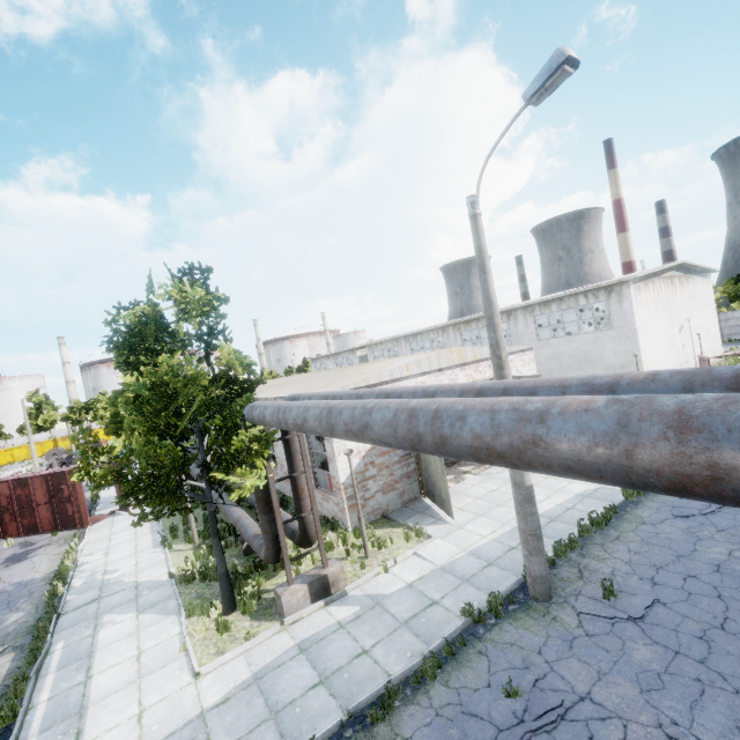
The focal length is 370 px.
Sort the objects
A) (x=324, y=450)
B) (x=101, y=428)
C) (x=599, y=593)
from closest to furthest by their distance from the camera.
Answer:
(x=599, y=593) < (x=324, y=450) < (x=101, y=428)

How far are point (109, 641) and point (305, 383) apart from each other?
40.1ft

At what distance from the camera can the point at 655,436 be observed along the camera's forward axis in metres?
1.99

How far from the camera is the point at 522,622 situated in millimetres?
7645

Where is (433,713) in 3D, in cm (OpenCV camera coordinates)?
(104, 565, 608)

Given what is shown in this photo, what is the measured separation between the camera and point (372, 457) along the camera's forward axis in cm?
1397

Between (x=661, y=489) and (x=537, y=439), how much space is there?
709 millimetres

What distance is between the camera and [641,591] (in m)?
7.85

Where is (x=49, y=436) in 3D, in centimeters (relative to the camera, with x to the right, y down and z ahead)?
(-5702, 1181, 6575)

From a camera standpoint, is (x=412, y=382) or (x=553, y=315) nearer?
(x=412, y=382)

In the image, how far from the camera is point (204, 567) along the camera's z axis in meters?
12.6

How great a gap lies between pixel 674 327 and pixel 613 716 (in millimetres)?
30368

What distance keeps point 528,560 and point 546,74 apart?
936 cm

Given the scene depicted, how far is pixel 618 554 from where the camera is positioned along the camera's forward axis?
30.3 ft

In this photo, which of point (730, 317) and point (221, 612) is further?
point (730, 317)

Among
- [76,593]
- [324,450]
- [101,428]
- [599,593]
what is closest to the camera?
[599,593]

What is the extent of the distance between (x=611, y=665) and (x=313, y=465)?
11083mm

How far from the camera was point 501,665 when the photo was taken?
6.66 meters

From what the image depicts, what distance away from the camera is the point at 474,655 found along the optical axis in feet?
23.2

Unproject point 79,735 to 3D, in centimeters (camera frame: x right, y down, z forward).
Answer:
(-542, 683, 690)

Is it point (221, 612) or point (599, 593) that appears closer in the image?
point (599, 593)

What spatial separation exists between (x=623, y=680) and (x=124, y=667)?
33.5ft

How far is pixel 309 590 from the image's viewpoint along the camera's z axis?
9.43 metres
